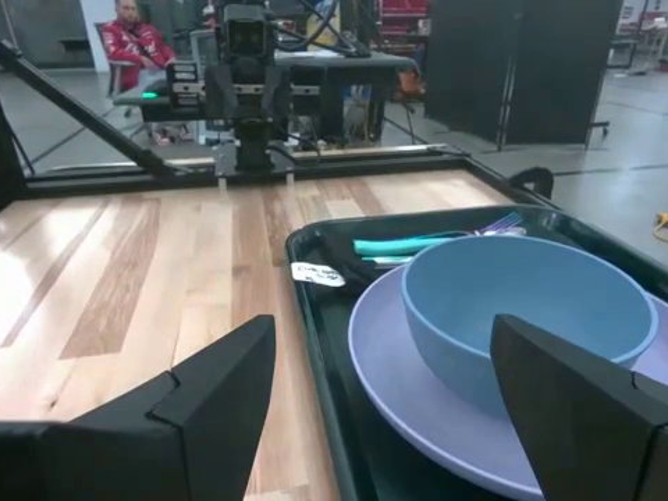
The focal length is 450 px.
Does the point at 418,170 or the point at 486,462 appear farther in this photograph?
the point at 418,170

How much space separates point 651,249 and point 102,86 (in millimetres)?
4508

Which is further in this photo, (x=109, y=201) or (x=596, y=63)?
(x=596, y=63)

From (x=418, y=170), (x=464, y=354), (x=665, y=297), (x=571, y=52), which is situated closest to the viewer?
(x=464, y=354)

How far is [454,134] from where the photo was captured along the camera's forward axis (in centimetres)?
469.1

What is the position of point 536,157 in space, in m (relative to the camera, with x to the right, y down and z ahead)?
(1.721, -0.785, 3.813)

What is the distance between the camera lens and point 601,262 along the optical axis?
310 mm

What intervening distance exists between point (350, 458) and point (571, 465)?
196 mm

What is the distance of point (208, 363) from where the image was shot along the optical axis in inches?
3.04

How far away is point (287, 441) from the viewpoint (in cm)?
28.2

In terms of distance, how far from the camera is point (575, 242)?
51.0 cm

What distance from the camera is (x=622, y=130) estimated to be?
4.62m

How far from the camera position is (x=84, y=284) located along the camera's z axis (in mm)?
452

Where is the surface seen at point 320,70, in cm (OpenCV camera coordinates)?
(-3.5, -47.3, 119.0)

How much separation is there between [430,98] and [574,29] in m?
1.61

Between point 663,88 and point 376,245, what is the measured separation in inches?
244.66

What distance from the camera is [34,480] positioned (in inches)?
1.45
